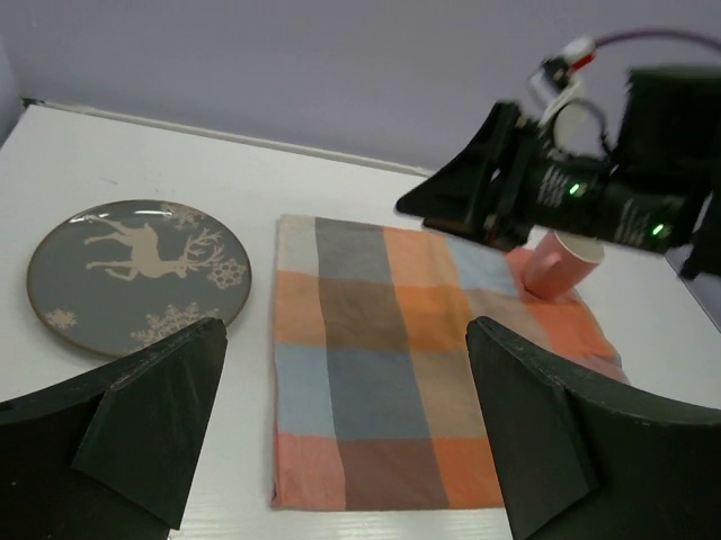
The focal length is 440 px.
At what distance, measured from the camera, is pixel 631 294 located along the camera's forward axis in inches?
28.87

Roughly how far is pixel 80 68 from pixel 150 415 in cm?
67.7

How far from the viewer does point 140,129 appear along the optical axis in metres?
0.626

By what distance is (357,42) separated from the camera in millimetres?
608

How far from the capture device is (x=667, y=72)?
0.841 feet

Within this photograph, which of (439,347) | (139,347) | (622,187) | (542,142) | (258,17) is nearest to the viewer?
(622,187)

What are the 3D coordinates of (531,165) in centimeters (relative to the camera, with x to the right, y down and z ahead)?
(12.2, -8.0, 31.9)

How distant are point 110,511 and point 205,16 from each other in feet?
2.065

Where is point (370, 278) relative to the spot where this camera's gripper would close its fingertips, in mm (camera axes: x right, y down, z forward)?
(14, -14, 421)

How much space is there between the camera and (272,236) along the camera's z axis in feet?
1.867

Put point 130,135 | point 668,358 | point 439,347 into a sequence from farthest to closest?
1. point 668,358
2. point 130,135
3. point 439,347

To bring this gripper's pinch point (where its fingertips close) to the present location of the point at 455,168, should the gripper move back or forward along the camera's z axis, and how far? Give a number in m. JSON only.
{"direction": "forward", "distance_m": 0.194}

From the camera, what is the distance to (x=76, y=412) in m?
0.075

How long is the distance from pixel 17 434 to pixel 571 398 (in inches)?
3.49

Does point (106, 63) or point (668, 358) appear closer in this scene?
point (106, 63)

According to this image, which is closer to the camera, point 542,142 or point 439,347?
point 542,142

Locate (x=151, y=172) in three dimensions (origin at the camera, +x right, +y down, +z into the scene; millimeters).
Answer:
(-280, -137, 578)

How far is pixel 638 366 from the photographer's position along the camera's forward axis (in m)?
0.623

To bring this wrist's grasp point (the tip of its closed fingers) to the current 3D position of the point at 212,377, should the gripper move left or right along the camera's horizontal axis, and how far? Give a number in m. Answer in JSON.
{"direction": "left", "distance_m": 0.042}

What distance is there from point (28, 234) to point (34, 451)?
1.668 ft

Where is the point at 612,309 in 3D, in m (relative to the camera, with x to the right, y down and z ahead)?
(0.392, 0.053, 0.690)

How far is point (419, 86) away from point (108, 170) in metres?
0.454

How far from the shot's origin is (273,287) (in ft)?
1.697

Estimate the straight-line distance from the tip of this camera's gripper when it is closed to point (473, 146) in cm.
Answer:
23.2

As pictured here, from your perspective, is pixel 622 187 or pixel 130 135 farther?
pixel 130 135

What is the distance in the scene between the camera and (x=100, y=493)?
8.1 cm

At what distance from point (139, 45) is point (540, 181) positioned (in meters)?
0.554
